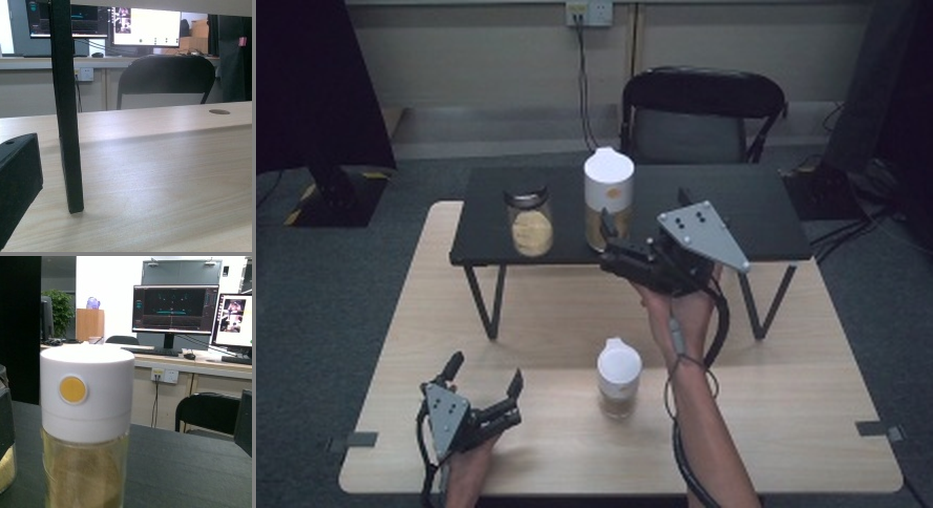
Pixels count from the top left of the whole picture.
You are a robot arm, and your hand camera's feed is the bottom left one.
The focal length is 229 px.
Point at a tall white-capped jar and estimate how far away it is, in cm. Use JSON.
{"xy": [86, 429], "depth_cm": 12.7}
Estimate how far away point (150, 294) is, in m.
1.687
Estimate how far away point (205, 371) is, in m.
1.378
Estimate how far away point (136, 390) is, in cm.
155.9
